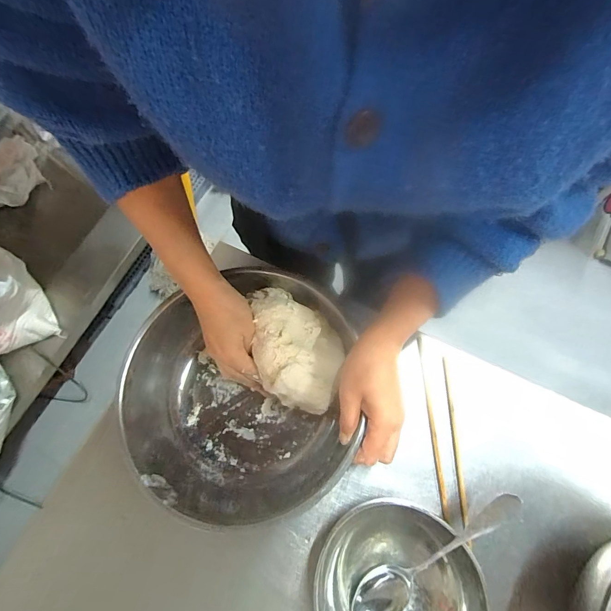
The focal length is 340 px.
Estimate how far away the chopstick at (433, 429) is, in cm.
41.8
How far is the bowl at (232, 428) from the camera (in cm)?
39.5
